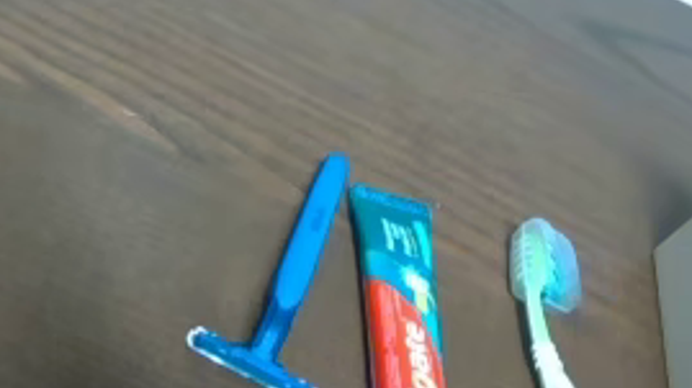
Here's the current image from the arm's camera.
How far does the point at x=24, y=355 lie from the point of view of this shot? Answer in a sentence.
It's about 9.0 inches away.
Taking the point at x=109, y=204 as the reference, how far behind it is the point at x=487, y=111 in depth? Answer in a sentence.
The point at x=487, y=111 is farther by 5.7 inches.
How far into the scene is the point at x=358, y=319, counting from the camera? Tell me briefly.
11.7 inches, roughly.
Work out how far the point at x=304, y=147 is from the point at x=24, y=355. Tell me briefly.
Straight line: 6.0 inches.
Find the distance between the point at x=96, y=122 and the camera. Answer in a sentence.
That's 11.9 inches.
